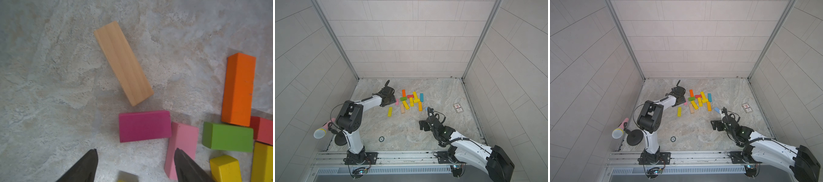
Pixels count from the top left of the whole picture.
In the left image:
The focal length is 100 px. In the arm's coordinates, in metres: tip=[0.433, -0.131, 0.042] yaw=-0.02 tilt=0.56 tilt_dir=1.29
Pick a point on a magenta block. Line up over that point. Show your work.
Magenta block: at (144, 126)
Where the gripper would land: (133, 142)
Offset right in the image ≈ 0.011 m
Offset up in the image ≈ 0.020 m
Image right, in the arm's axes = (cos(yaw), sin(yaw)) = (cos(-0.02), sin(-0.02)) = (1.000, -0.020)
Image up, in the arm's axes = (-sin(yaw), cos(yaw)) = (0.020, 1.000)
Move = offset right × image right + offset up × image up = 0.011 × (1.000, -0.020) + 0.020 × (0.020, 1.000) = (0.011, 0.020) m
Target = tip + move = (0.433, -0.131) + (0.011, 0.020) = (0.444, -0.111) m
Distance to move = √(0.011² + 0.020²) = 0.023 m
Lined up already (within 0.02 m)? 0.023 ≥ 0.02, so no
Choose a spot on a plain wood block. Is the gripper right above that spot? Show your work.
Plain wood block: at (123, 62)
Where the gripper would land: (133, 142)
Offset right in the image ≈ -0.013 m
Offset up in the image ≈ 0.085 m
Image right, in the arm's axes = (cos(yaw), sin(yaw)) = (cos(-0.02), sin(-0.02)) = (1.000, -0.020)
Image up, in the arm's axes = (-sin(yaw), cos(yaw)) = (0.020, 1.000)
Move = offset right × image right + offset up × image up = -0.013 × (1.000, -0.020) + 0.085 × (0.020, 1.000) = (-0.011, 0.085) m
Target = tip + move = (0.433, -0.131) + (-0.011, 0.085) = (0.422, -0.046) m
Distance to move = √((-0.011)² + 0.085²) = 0.086 m
Lined up (within 0.02 m)? 0.086 ≥ 0.02, so no
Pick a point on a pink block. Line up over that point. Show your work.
Pink block: at (182, 138)
Where the gripper would land: (133, 142)
Offset right in the image ≈ 0.054 m
Offset up in the image ≈ 0.006 m
Image right, in the arm's axes = (cos(yaw), sin(yaw)) = (cos(-0.02), sin(-0.02)) = (1.000, -0.020)
Image up, in the arm's axes = (-sin(yaw), cos(yaw)) = (0.020, 1.000)
Move = offset right × image right + offset up × image up = 0.054 × (1.000, -0.020) + 0.006 × (0.020, 1.000) = (0.054, 0.005) m
Target = tip + move = (0.433, -0.131) + (0.054, 0.005) = (0.487, -0.126) m
Distance to move = √(0.054² + 0.005²) = 0.054 m
Lined up already (within 0.02 m)? 0.054 ≥ 0.02, so no
